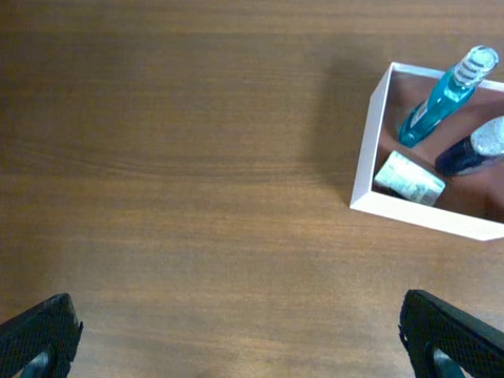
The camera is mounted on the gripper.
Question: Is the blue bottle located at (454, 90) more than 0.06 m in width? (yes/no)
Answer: no

